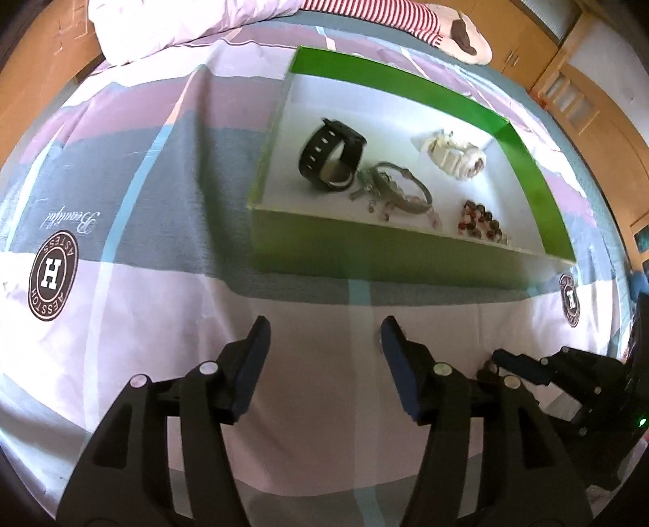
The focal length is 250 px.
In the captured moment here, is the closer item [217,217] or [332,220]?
[332,220]

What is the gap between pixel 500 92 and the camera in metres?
0.471

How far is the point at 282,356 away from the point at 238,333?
0.029 meters

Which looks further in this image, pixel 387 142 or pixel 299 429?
pixel 387 142

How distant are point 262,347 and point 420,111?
0.283 meters

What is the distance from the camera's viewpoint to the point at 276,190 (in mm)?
185

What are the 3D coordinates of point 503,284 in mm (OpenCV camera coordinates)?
(163, 24, 184)

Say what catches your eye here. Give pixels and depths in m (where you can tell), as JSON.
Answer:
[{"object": "bedsheet", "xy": [170, 324], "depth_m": 0.130}, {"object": "crumpled pink duvet", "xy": [190, 20]}]

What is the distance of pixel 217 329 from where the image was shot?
13.4 cm

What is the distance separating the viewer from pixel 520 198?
21.9cm

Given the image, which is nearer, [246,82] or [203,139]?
[203,139]

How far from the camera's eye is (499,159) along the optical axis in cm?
24.9

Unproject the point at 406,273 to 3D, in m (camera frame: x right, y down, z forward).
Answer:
(0.053, 0.010, 0.156)

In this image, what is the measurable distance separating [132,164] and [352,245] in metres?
0.214

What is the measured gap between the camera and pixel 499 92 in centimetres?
47.2

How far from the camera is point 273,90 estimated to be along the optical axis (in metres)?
0.244

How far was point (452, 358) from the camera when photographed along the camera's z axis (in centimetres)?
16.0

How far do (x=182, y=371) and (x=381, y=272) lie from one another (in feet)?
0.457
